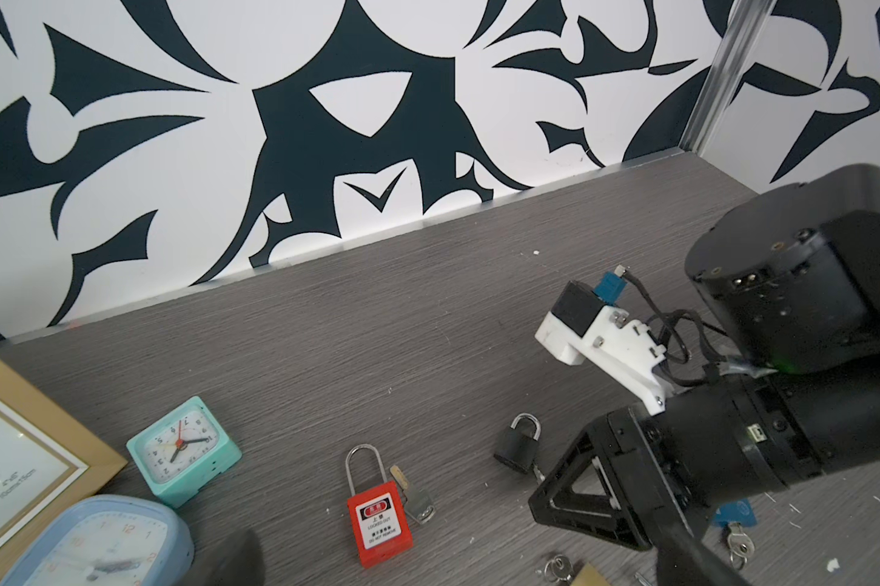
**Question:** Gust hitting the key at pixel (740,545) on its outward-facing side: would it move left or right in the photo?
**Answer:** Left

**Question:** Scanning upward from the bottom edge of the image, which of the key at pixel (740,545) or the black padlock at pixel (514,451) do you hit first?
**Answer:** The key

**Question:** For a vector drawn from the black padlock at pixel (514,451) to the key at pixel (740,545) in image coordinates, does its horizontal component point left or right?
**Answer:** Right

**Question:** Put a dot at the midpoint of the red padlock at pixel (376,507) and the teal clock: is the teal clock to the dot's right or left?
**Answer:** Left

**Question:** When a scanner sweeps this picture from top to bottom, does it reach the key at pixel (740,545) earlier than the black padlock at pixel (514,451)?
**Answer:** No

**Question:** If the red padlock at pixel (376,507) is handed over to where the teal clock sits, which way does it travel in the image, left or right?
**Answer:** Left

